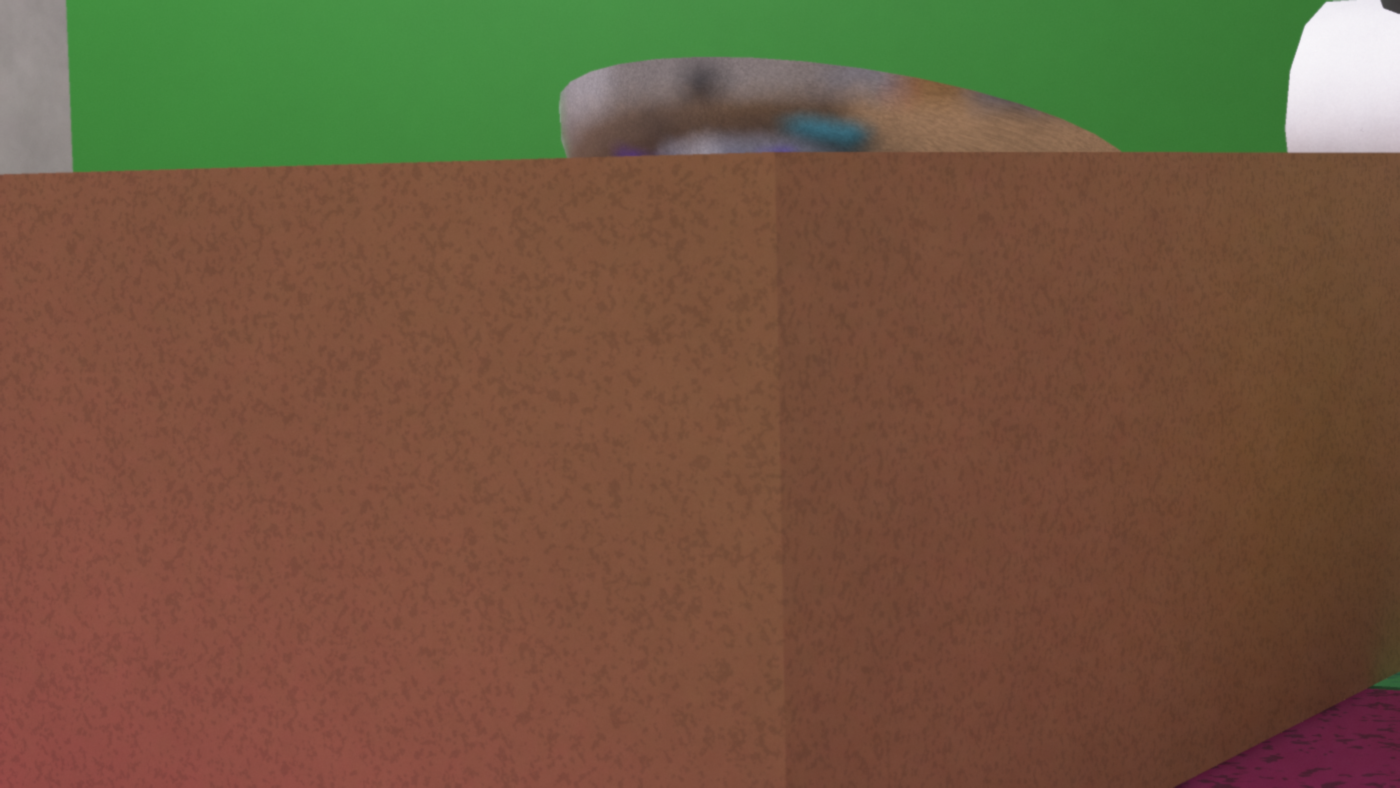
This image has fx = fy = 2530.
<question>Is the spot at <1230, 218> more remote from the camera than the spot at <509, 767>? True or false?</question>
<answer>true</answer>
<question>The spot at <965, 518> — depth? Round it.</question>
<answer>41 cm</answer>
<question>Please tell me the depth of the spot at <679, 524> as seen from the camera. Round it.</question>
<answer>37 cm</answer>
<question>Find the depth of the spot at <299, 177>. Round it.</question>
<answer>41 cm</answer>
